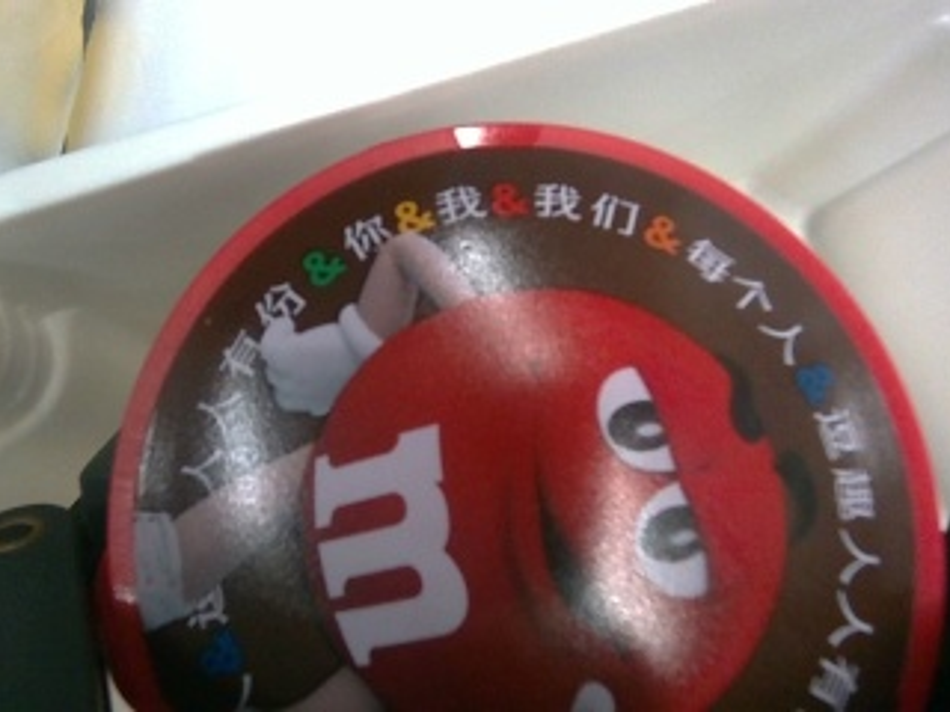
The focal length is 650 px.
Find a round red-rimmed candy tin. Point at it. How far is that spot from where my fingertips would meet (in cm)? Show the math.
Where the fingertips would meet: at (459, 392), depth ≈ 11.2 cm
Round red-rimmed candy tin: at (521, 479), depth ≈ 4.4 cm
Ahead = object depth - fingertip depth = 4.4 - 11.2 = -6.8 cm
Right of the fingertips ≈ -0.1 cm
Down from the fingertips ≈ 0.2 cm
Straight-line distance = √(ahead² + right² + down²) = √((-6.8)² + (-0.1)² + 0.2²) = 6.8 cm
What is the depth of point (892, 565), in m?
0.043
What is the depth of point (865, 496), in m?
0.044
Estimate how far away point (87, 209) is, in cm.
6.7
